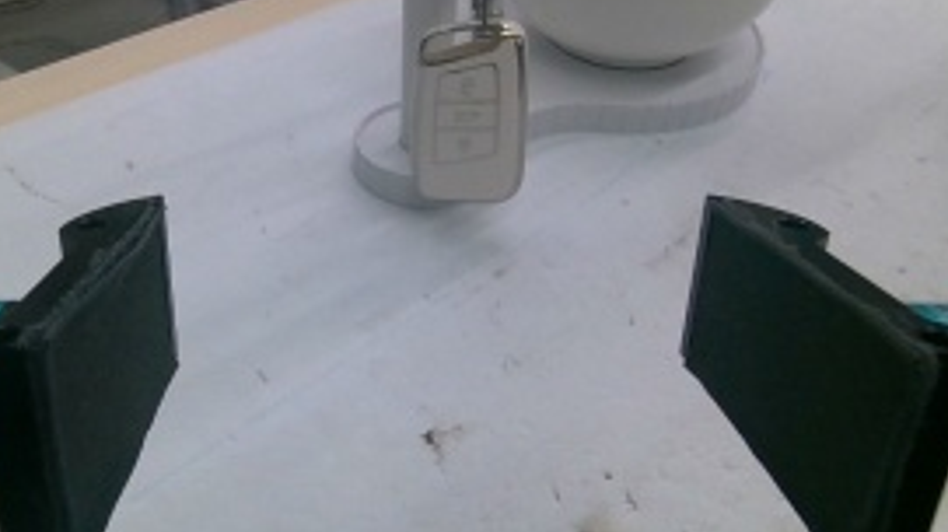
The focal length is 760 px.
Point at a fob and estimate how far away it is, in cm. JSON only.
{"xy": [470, 75], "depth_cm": 25.7}
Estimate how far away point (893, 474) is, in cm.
7.1
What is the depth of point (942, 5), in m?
0.45
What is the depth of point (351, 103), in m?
0.36
